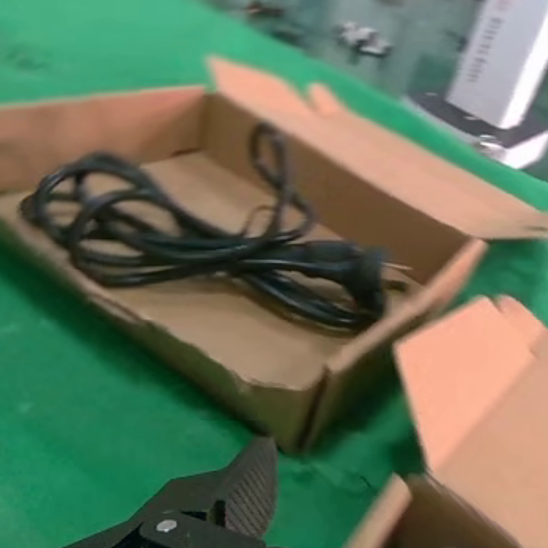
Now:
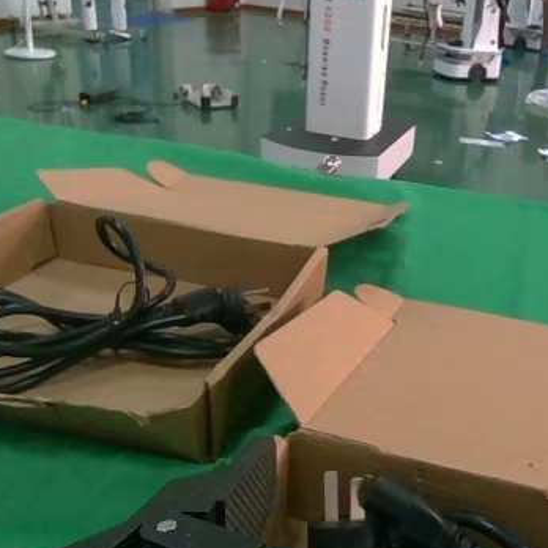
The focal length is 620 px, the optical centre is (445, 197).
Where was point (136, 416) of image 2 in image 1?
[238, 378]
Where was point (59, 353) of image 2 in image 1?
[174, 260]
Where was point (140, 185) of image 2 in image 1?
[297, 103]
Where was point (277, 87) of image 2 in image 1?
[427, 51]
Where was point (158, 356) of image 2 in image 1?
[270, 299]
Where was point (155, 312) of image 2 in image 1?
[283, 249]
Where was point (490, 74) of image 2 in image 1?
out of view
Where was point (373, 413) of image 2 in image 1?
[516, 484]
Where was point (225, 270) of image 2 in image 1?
[363, 226]
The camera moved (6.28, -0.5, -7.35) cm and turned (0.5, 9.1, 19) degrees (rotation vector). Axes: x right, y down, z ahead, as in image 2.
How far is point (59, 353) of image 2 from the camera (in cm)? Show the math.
Same point in image 1: (174, 260)
Lens distortion: too large to triangulate
Depth ≈ 38.0 cm
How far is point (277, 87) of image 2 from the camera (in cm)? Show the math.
Same point in image 1: (427, 51)
Lens distortion: small
Corrected for the turn = (427, 51) rotated by (-0.5, -9.1, -19) degrees = (282, 84)
Shift in x = 282 − 277 = 5 px, too small to triangulate
Depth ≈ 466.4 cm
